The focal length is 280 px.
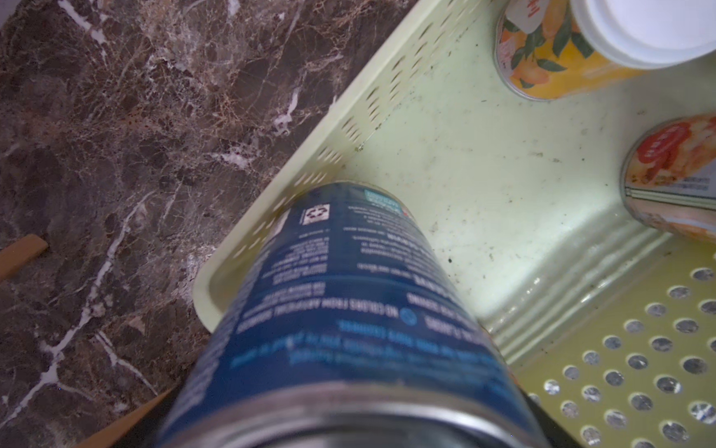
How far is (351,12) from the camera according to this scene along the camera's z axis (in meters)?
0.169

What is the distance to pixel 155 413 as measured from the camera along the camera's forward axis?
67mm

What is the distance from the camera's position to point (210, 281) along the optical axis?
0.120 metres

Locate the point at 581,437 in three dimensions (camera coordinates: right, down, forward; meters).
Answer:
(0.133, 0.119, 0.175)

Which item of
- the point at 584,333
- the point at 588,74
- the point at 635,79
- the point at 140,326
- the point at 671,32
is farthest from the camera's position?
the point at 140,326

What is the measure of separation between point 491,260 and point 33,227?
1.153 feet

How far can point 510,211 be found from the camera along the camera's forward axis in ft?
0.608

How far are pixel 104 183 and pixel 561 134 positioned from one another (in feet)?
1.045

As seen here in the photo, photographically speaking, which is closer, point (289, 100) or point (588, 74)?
point (588, 74)

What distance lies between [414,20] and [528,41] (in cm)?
7.7

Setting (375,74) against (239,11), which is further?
(239,11)

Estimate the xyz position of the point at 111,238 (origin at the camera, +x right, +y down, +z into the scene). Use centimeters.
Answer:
(-19.2, 1.0, 20.8)

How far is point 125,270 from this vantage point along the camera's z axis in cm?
21.3

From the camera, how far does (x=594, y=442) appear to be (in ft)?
0.556

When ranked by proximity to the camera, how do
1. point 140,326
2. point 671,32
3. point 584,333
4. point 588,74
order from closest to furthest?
1. point 671,32
2. point 588,74
3. point 584,333
4. point 140,326

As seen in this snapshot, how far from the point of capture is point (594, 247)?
0.188 metres

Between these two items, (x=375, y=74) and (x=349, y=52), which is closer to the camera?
(x=375, y=74)

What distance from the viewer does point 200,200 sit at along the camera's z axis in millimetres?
198

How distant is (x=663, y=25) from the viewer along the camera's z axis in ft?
0.316

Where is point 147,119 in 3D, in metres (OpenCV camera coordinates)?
(-0.150, -0.069, 0.189)

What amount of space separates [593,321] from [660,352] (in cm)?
3.3

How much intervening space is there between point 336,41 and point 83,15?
17.6 cm

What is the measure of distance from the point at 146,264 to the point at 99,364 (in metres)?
0.102
